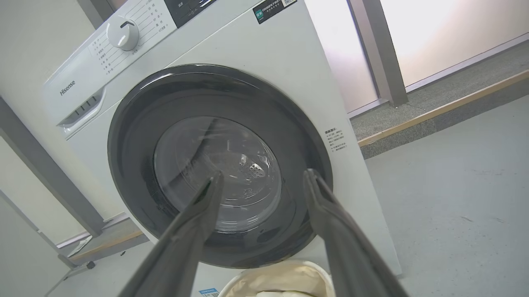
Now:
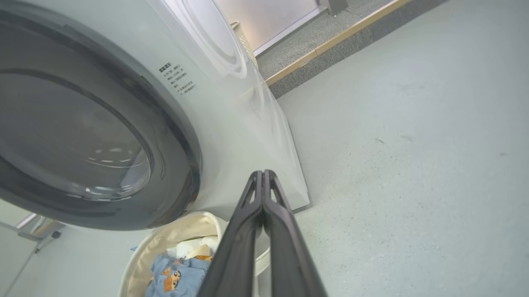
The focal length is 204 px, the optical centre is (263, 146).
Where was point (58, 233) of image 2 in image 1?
[93, 264]
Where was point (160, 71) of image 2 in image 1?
[325, 132]
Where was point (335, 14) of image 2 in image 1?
[396, 106]
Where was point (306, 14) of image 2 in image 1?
[366, 103]
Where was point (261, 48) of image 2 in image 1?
hidden
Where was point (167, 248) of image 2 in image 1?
[247, 295]
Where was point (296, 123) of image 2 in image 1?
hidden
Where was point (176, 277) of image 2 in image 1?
out of view
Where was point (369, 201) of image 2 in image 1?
[469, 278]
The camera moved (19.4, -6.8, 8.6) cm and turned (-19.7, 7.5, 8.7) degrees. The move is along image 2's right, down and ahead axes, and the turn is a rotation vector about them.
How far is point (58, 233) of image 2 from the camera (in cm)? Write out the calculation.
Same point in image 1: (93, 264)
Lens distortion: too large to triangulate
Depth by eye ≈ 140.5 cm
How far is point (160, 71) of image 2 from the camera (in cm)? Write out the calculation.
Same point in image 1: (325, 132)
Lens distortion: small
With the camera's turn undone = (325, 132) rotated by (19.7, -7.5, -8.7) degrees = (293, 50)
Shift in x = 293 - 160 = 133 px
Pixels from centre = 293 - 263 = 30 px
Depth = (focal length · move right - pixels from centre · move ahead) / shift = (204 · 19.4 - 30 · 8.6) / 133 = (3957.6 - 258) / 133 = 3699.6 / 133 = 27.8 cm
